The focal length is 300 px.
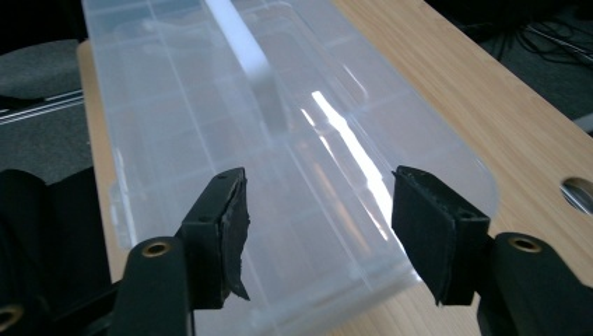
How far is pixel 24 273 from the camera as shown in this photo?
30.5 cm

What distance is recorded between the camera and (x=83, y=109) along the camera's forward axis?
1250mm

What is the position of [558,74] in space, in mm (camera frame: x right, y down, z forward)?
(1253, -449, 1434)

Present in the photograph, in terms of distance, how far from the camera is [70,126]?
1.21 metres

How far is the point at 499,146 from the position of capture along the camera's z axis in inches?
15.43

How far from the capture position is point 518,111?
1.393 feet

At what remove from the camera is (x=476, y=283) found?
7.2cm

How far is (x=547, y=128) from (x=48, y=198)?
670 mm

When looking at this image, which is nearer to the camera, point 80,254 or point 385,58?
point 80,254

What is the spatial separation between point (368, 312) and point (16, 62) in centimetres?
186.6

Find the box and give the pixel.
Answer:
(231, 161)

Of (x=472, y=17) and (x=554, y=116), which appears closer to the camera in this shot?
(x=554, y=116)

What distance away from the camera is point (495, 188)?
0.36 m

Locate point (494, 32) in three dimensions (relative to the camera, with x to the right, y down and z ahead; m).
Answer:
(1.000, -0.685, 1.514)

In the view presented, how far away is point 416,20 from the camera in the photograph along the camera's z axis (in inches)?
21.08

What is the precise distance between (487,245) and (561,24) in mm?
2258

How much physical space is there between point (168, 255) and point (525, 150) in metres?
0.46

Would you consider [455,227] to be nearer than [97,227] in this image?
Yes
